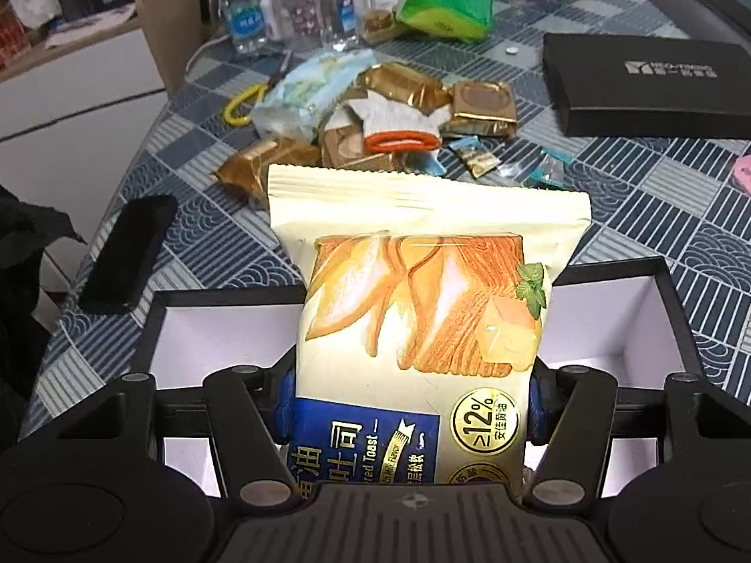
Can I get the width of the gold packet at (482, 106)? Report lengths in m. 0.071 meters
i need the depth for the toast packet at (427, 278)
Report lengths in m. 0.108 meters
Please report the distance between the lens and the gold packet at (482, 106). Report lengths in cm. 55.2 centimeters
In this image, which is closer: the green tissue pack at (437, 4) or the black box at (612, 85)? the black box
